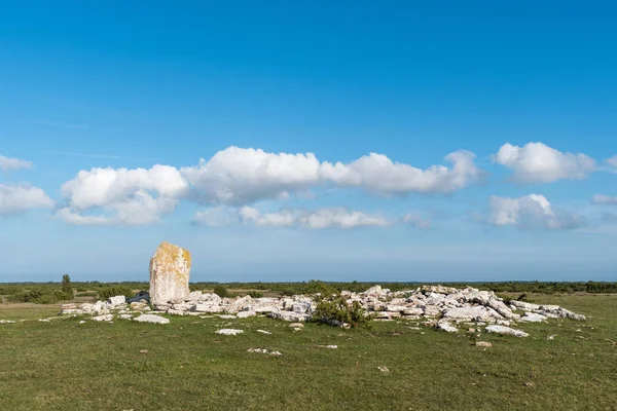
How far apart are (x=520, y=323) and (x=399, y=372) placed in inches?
550

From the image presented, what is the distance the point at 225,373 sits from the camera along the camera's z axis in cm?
1503

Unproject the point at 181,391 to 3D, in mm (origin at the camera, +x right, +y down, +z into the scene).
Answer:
(-3536, 5197, 13172)

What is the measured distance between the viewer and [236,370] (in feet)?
50.9

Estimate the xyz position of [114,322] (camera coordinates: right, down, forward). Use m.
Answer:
(-10.64, 6.40, 25.95)

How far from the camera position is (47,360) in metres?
16.8

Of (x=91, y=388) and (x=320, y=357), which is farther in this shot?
(x=320, y=357)

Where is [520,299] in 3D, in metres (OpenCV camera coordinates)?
(18.90, 8.37, 42.09)

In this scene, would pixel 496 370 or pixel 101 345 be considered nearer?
pixel 496 370

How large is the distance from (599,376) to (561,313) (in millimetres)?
15741

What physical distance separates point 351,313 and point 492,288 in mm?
59540

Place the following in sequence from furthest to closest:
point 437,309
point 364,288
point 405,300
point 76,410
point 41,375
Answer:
point 364,288 → point 405,300 → point 437,309 → point 41,375 → point 76,410

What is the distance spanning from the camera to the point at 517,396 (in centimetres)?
1325

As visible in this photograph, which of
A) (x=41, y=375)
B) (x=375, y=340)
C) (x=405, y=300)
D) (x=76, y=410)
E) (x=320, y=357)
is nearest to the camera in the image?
(x=76, y=410)

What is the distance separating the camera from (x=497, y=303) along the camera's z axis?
31.8m

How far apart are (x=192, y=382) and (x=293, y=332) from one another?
9763 mm

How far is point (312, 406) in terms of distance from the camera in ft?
40.1

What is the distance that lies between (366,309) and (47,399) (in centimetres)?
2000

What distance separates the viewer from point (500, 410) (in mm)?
12094

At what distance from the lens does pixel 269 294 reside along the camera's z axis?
6194cm

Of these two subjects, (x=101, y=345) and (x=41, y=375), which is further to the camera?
(x=101, y=345)

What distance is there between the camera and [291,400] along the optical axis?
1259cm

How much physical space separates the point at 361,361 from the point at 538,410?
6478mm
